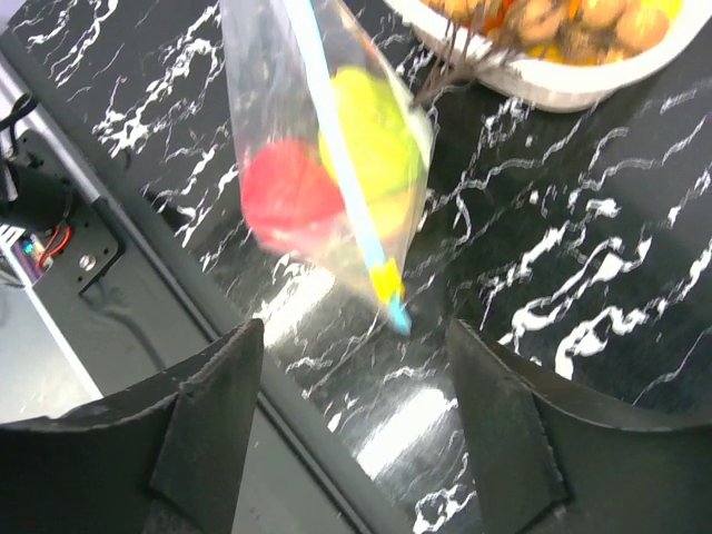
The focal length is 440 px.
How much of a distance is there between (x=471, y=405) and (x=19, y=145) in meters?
0.58

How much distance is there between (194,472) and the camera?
0.285 ft

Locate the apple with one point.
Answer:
(292, 195)

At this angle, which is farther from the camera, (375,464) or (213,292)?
(213,292)

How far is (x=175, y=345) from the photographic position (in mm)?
414

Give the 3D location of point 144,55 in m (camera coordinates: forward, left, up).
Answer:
(0.473, 0.237, 0.238)

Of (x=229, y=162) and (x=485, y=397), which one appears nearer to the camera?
(x=485, y=397)

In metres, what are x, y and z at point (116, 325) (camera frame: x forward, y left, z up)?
(0.431, 0.243, -0.053)

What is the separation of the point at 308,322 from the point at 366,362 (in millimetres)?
63

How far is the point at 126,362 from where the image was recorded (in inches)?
16.63

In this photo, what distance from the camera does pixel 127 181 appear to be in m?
0.46

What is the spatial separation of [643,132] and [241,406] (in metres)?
0.37

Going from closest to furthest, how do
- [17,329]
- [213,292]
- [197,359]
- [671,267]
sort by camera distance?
[197,359], [671,267], [213,292], [17,329]

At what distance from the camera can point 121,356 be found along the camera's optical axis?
1.392 feet

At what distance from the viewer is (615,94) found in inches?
13.90

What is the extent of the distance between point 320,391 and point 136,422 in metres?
0.32

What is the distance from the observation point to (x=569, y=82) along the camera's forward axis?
0.28 meters

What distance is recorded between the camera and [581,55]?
287mm
